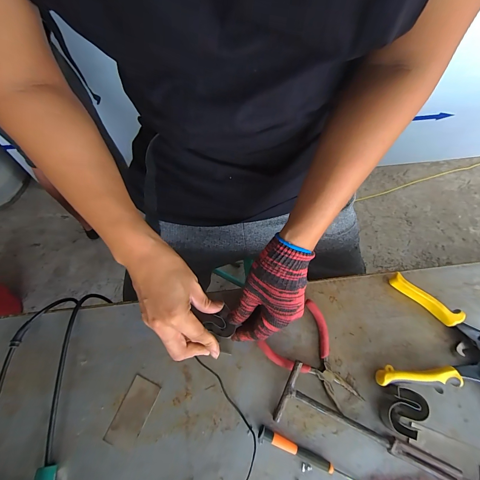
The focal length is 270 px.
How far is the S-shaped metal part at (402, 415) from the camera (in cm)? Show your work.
Edges: (381, 396), (427, 419)
Real size: about 6.5 cm
Size in the image = sqrt((427 - 381)^2 + (419 - 396)^2) = 51 px
Distance = focal length * real size / size in the image = 270 * 6.5 / 51 = 34.4 cm
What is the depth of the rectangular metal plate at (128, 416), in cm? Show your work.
Edges: (150, 380), (116, 447)
Real size: about 9.8 cm
Size in the image = sqrt((150 - 116)^2 + (447 - 380)^2) = 75 px
Distance = focal length * real size / size in the image = 270 * 9.8 / 75 = 35.3 cm
